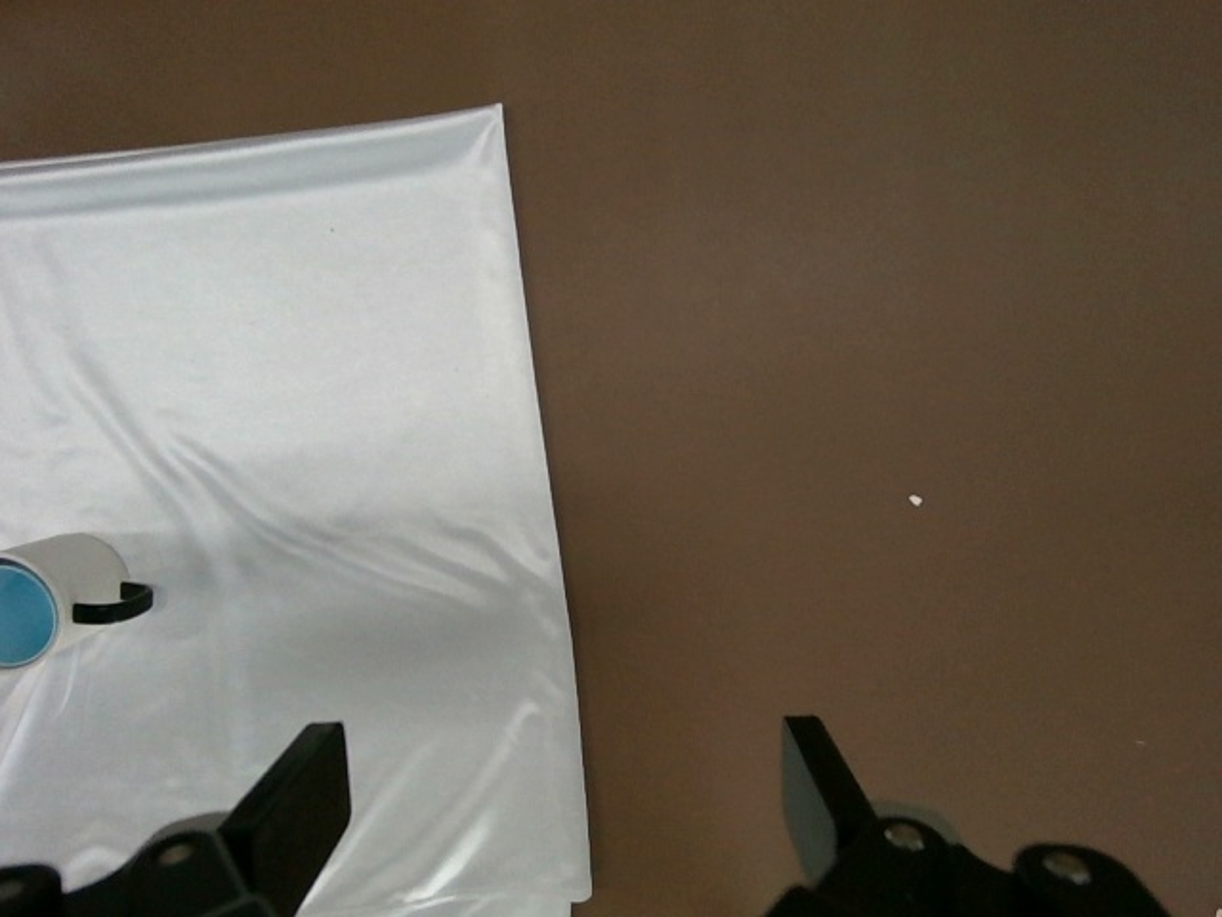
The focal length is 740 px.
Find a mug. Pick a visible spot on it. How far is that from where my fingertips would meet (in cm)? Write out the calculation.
Where the fingertips would meet: pixel (566, 730), depth ≈ 16.4 cm
Mug: pixel (75, 564), depth ≈ 56.6 cm
Forward = object depth - fingertip depth = 56.6 - 16.4 = 40.2 cm
Right of the fingertips ≈ -40.7 cm
Down from the fingertips ≈ 2.0 cm
Straight-line distance = √(forward² + right² + down²) = √(40.2² + (-40.7)² + 2.0²) = 57.2 cm
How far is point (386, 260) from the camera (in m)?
0.597
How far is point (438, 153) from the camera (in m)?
0.586
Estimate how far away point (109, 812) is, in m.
0.652
